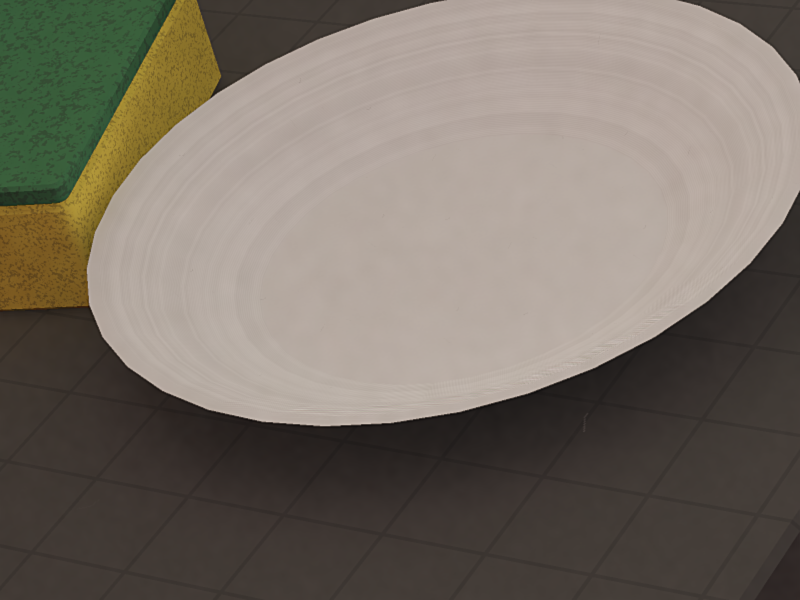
Operator: How far is the spot at pixel x=270, y=294 from me, looking through this camera, in inches? Tell me briefly.
Robot: About 34.4 in from the camera.
Operator: the depth at the plate near x=447, y=208, in inches? Answer in a sentence.
Robot: It's about 34.9 in away.
Operator: Tell me the distance from the viewpoint to the spot at pixel x=541, y=185. Report lengths in inches. Answer in a sentence.
Robot: That's 34.8 in.
Operator: is the spot at pixel x=632, y=15 closer than 30 in to the camera
Return a boolean.
Robot: False
Operator: please estimate depth for the spot at pixel x=161, y=292
Report lengths in inches. Tell me briefly.
Robot: 34.1 in, roughly.
